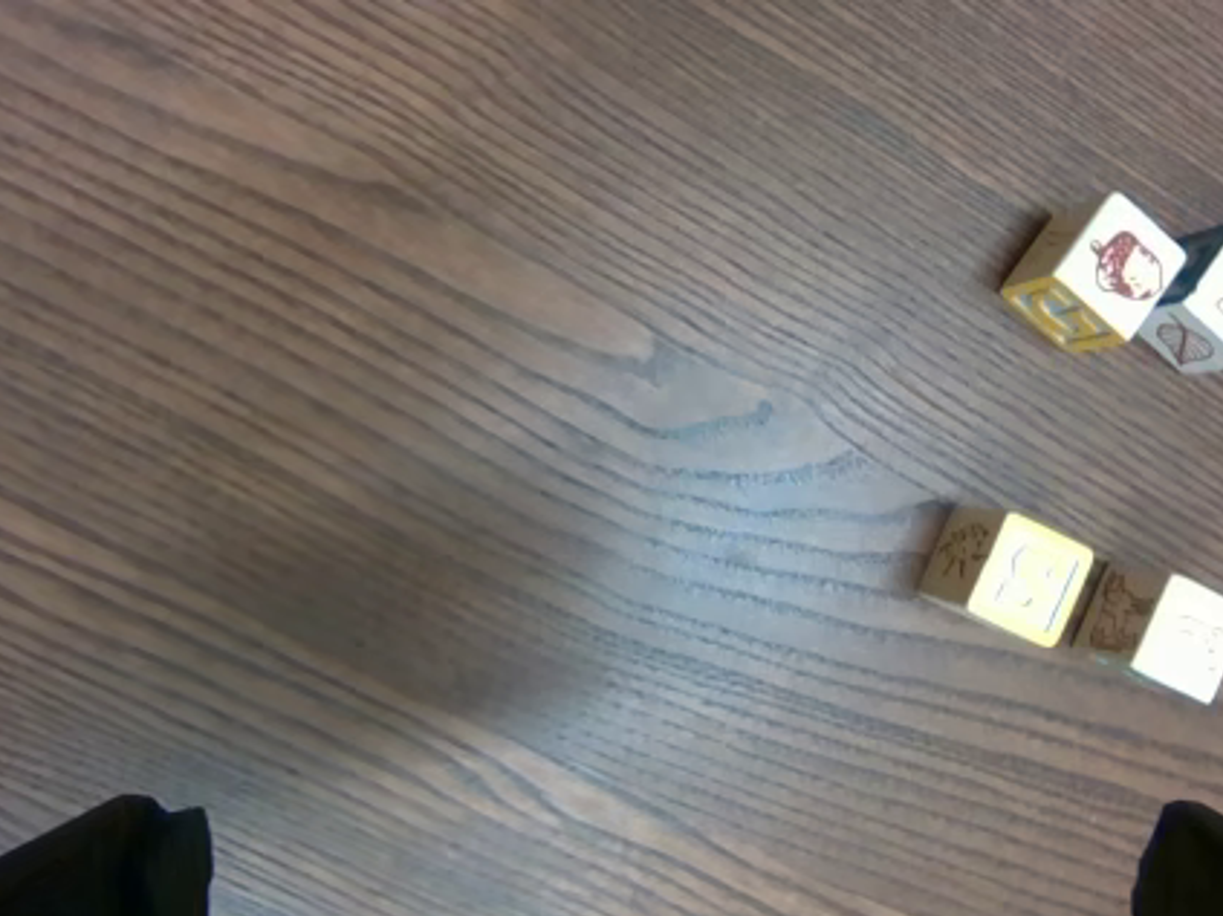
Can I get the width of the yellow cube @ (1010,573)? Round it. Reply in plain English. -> Close to 4 centimetres.
